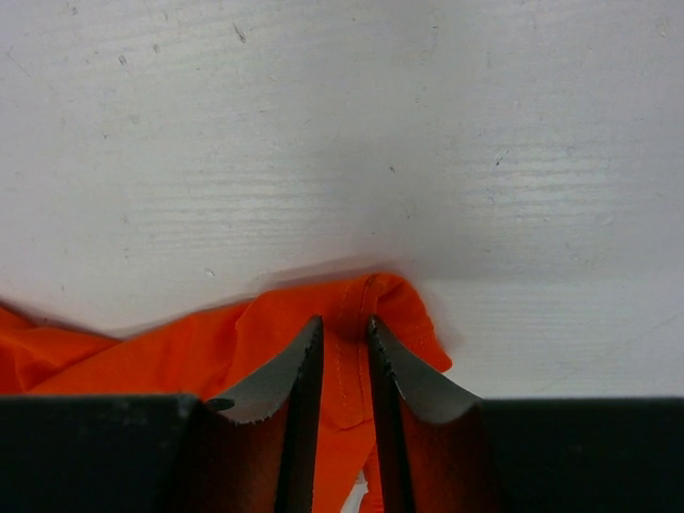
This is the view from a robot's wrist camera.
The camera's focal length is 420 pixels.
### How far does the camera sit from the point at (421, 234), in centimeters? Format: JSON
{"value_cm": 16}

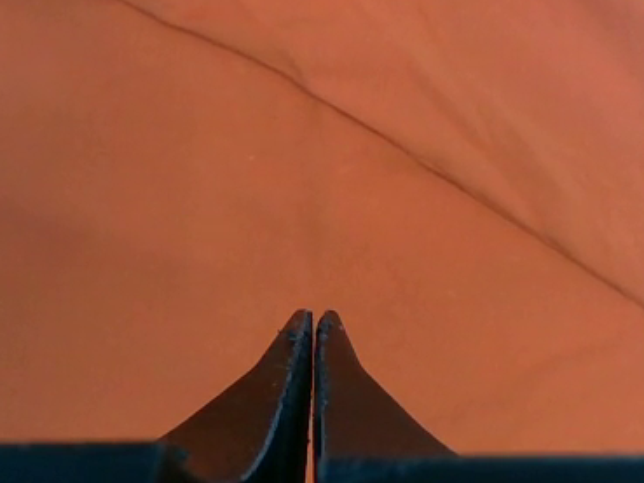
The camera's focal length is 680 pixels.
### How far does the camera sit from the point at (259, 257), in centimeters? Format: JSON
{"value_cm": 25}

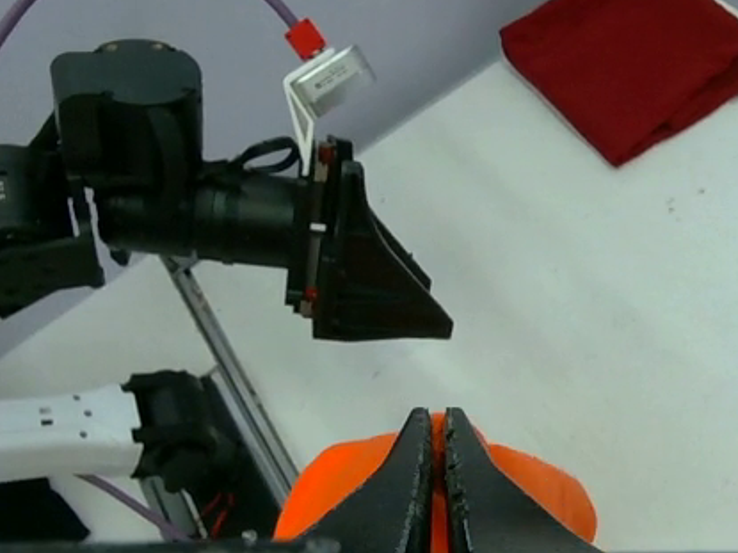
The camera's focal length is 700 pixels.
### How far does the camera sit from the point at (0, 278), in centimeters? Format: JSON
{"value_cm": 39}

